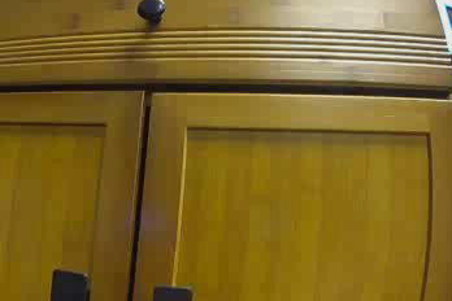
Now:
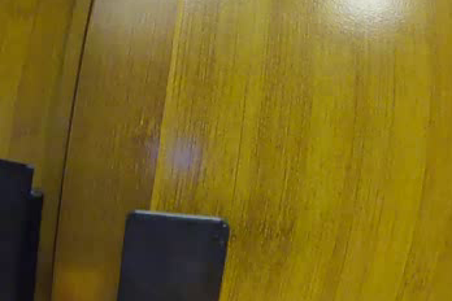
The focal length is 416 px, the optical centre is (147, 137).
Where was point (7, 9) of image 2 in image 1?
[50, 157]
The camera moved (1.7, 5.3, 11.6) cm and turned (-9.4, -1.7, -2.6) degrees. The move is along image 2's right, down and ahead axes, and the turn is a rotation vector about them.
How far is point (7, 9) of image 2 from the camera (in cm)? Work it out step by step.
Match in image 1: (50, 157)
Lens distortion: too large to triangulate
Estimated depth ~ 25.7 cm
